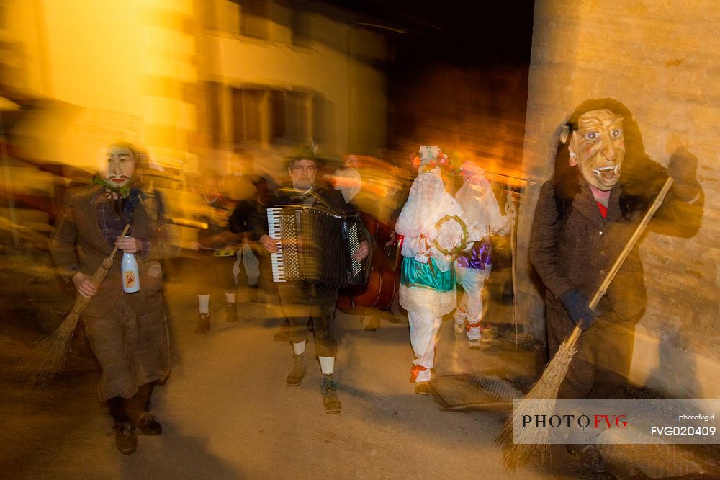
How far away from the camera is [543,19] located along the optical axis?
217 inches

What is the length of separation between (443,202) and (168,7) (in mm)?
8514

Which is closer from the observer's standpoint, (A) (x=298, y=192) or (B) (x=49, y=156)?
(A) (x=298, y=192)

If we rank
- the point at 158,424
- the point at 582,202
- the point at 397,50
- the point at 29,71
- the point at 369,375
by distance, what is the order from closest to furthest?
the point at 582,202 → the point at 158,424 → the point at 369,375 → the point at 29,71 → the point at 397,50

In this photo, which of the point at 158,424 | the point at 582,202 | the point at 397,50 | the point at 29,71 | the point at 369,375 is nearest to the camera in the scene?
the point at 582,202

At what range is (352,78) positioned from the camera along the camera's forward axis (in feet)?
49.1

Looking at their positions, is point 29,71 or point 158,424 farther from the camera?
point 29,71

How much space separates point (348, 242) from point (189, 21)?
8466 millimetres

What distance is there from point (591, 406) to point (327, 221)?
8.50 ft

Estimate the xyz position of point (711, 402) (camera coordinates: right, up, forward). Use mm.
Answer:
(2885, -1332, 4332)

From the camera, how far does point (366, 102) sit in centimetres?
1530

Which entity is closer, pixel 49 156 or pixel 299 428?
pixel 299 428

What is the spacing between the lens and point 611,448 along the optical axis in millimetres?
4039

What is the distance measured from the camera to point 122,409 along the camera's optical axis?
13.3 feet

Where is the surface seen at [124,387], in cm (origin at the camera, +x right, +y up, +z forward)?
(-177, -110, 395)

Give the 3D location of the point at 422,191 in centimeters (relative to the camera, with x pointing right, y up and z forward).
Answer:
(54, 42, 461)

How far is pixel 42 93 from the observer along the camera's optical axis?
9492mm

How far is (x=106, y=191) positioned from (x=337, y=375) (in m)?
2.76

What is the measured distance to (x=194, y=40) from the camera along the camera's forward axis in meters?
10.9

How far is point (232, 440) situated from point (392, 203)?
3.65 meters

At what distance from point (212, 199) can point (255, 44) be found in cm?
732

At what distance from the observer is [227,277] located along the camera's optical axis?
6.41 metres

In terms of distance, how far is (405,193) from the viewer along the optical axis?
6211mm
